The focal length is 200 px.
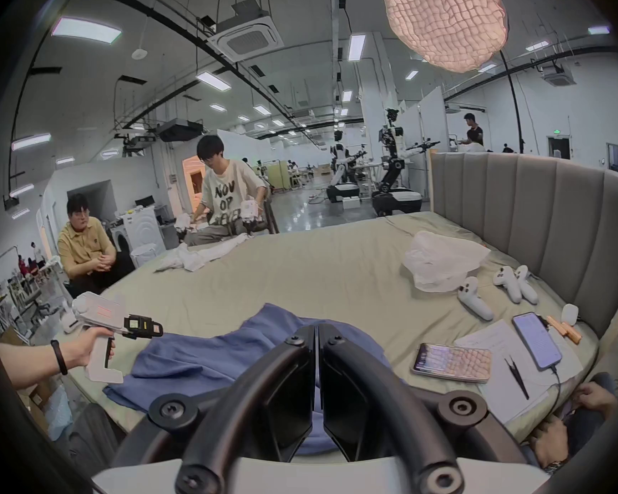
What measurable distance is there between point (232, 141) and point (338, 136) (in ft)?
15.135

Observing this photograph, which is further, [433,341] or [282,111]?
[282,111]

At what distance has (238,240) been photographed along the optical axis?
1.197 meters

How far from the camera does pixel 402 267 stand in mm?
614

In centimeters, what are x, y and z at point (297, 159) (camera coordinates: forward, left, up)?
(705.7, 45.5, 323.6)

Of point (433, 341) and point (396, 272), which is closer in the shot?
point (433, 341)

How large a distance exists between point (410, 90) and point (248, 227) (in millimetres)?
7563

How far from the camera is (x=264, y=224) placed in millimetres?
1641

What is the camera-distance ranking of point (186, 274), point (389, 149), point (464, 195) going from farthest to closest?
point (389, 149) > point (186, 274) > point (464, 195)

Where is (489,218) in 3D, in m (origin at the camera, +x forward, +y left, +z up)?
(0.562, -0.685, 0.101)

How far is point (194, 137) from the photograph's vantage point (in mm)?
6142

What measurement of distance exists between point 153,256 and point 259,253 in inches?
64.46

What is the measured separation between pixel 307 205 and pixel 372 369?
4.607m

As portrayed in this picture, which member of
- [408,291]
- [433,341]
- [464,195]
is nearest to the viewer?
[433,341]

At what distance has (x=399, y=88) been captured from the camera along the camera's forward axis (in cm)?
501.8

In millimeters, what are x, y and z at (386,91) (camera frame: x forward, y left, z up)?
(4494, -2222, 4581)

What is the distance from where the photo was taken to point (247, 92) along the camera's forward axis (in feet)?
18.323

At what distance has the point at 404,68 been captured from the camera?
14.702 feet

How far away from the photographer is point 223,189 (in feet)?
5.033

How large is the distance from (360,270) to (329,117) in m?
7.972

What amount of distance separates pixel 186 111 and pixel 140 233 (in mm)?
6052

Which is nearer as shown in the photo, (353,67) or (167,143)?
(353,67)

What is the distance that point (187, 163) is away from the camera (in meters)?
6.459
